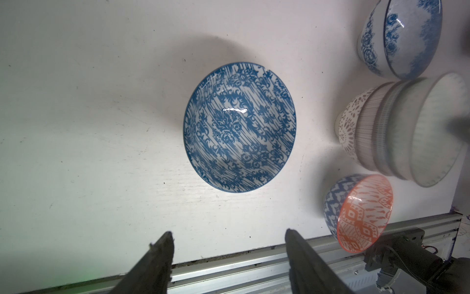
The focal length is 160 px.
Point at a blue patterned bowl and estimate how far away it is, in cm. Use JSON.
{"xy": [239, 127], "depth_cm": 20.8}
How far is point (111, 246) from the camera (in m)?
0.192
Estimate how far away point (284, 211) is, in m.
0.267
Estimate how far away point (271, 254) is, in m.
0.273
